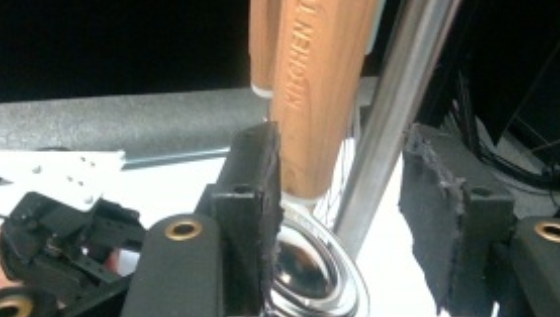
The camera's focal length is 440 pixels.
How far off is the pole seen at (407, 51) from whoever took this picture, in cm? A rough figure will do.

The depth is 15 centimetres.

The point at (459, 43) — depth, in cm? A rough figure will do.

Somewhere near 137 centimetres.

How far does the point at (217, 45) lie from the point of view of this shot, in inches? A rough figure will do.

The camera is 53 inches from the point at (217, 45).

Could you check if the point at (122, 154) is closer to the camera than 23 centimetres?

No.

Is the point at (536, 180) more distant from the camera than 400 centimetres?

No.

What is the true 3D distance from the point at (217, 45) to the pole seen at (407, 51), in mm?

Just about 1268 millimetres.

